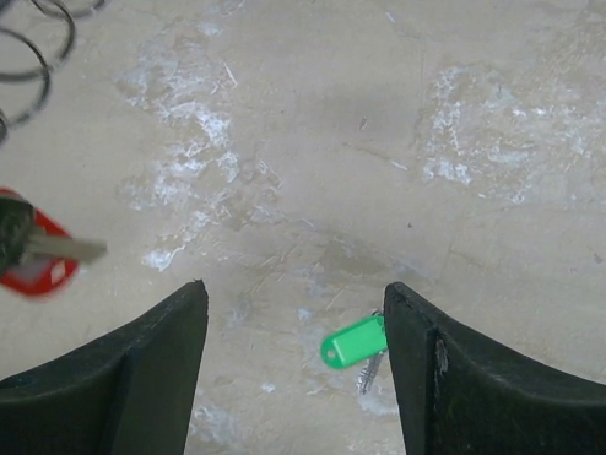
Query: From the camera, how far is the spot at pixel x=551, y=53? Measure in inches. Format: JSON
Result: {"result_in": 12}
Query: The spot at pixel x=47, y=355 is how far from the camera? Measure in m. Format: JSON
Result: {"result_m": 0.36}
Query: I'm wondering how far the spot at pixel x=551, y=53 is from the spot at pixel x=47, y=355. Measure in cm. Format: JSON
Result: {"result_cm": 40}
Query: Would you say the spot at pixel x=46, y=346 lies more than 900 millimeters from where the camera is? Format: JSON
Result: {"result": false}
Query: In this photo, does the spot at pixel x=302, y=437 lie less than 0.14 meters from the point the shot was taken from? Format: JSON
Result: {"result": false}
